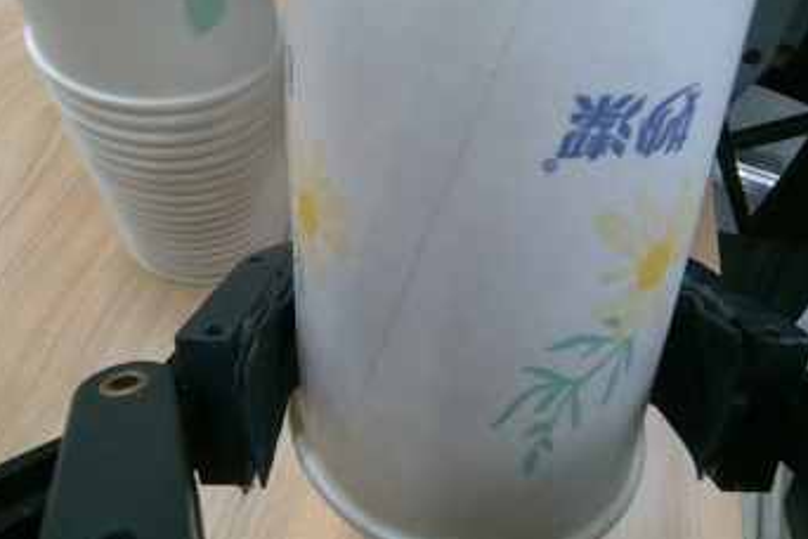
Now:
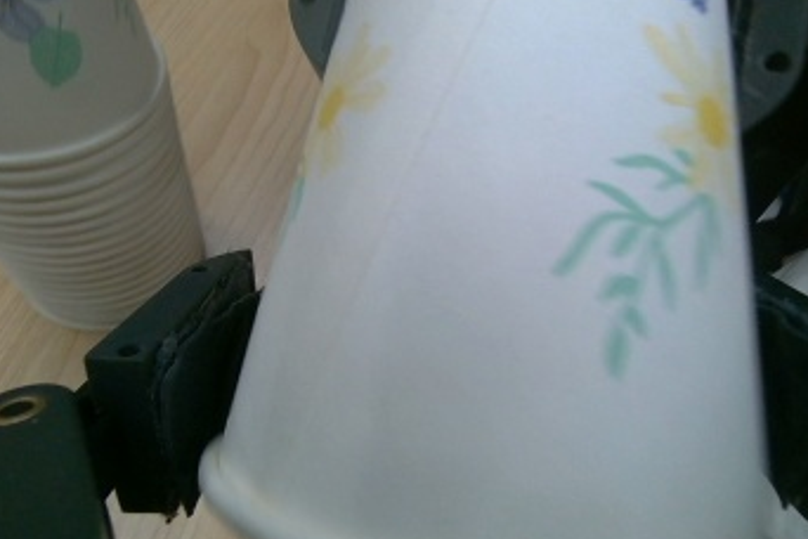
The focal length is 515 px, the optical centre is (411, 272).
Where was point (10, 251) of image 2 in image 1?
[127, 198]
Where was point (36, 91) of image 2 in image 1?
[179, 42]
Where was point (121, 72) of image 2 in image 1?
[249, 30]
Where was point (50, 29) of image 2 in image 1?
out of view
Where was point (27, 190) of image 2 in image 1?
[155, 137]
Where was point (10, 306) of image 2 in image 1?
[112, 255]
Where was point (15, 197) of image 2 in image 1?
[143, 143]
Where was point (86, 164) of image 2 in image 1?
[209, 116]
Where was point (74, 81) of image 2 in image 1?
[211, 35]
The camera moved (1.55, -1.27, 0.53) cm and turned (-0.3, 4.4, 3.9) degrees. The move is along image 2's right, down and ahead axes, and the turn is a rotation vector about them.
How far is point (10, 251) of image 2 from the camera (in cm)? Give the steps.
Match in image 1: (127, 198)
Lens distortion: small
Corrected for the turn = (127, 198) rotated by (0.3, -4.4, -3.9) degrees = (68, 213)
Shift in x = 68 - 10 = 58 px
Pixels from centre = 68 - 411 = -343 px
Depth = (focal length · move right - pixels from centre · move ahead) / shift = (515 · 1.55 - (-343) · 0.53) / 58 = (798.25 - (-181.79)) / 58 = 980.04 / 58 = 16.9 cm
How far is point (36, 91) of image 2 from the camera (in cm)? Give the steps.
Match in image 1: (179, 42)
Lens distortion: small
Corrected for the turn = (179, 42) rotated by (0.3, -4.4, -3.9) degrees = (113, 48)
Shift in x = 113 - 36 = 77 px
Pixels from centre = 113 - 411 = -298 px
Depth = (focal length · move right - pixels from centre · move ahead) / shift = (515 · 1.55 - (-298) · 0.53) / 77 = (798.25 - (-157.94)) / 77 = 956.19 / 77 = 12.4 cm
